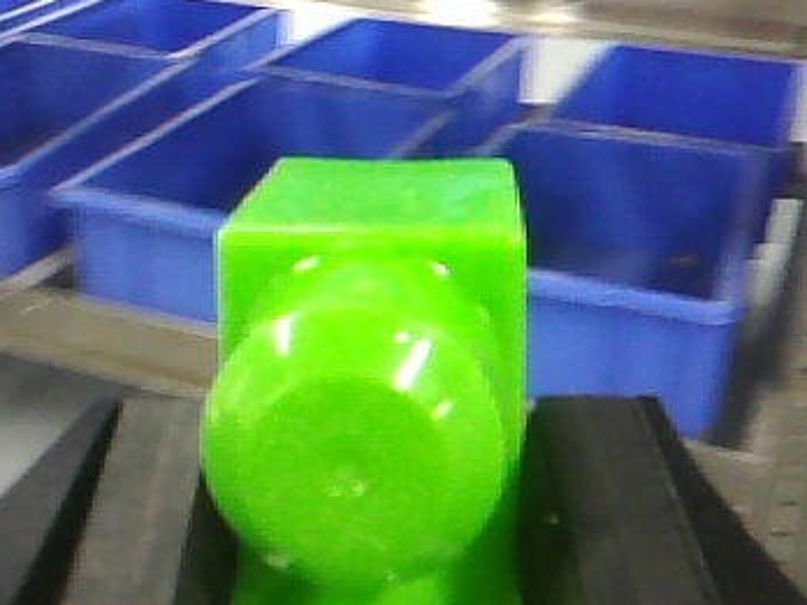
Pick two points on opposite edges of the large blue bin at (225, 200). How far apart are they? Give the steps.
True size ~ 54.0 cm
Opposite edges: (80, 286), (399, 98)
Size in pixels = sqrt((399 - 80)**2 + (286 - 98)**2) = 370 px
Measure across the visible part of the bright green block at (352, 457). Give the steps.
True size ~ 2.8 cm
Opposite edges: (205, 457), (518, 457)
Size in pixels = 518 - 205 = 313 px
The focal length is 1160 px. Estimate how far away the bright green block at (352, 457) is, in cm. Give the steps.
Depth = focal length * true size / size in pixels = 1160 * 2.8 / 313 = 10.4 cm
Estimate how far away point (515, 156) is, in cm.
161.4
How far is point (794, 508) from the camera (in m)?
1.351
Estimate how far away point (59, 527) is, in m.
0.094
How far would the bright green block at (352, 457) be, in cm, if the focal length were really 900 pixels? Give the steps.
Depth = focal length * true size / size in pixels = 900 * 2.8 / 313 = 8.1 cm
